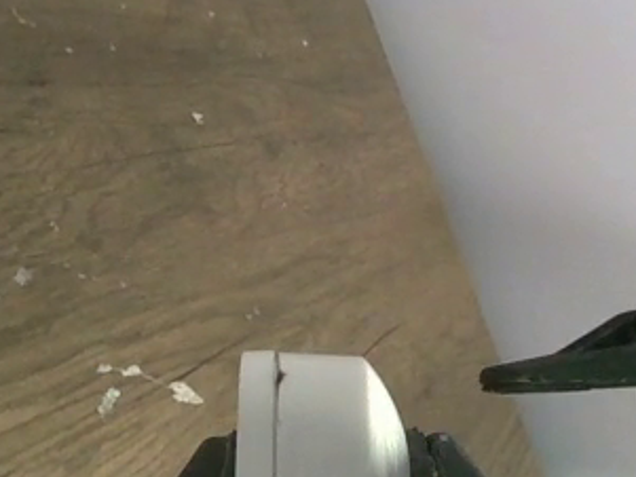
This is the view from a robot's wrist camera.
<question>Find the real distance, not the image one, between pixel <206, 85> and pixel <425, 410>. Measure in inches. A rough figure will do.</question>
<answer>11 in</answer>
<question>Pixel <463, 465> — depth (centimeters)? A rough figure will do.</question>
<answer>8 cm</answer>
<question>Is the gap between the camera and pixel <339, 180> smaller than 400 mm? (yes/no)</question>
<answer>no</answer>
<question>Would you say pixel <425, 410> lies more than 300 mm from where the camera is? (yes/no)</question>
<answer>yes</answer>
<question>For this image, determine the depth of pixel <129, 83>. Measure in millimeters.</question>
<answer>443 mm</answer>
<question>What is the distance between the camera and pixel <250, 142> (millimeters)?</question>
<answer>526 mm</answer>
